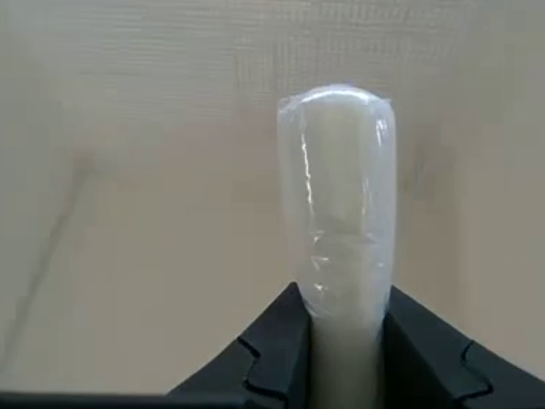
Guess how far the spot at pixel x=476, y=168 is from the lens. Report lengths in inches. 10.2 in
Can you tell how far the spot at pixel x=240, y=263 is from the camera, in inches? 12.1 in
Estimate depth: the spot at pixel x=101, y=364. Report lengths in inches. 10.9 in
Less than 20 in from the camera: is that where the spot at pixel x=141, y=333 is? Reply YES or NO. YES
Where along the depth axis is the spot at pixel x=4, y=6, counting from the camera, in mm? 247 mm
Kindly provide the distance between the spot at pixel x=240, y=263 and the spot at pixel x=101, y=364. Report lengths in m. 0.106 m
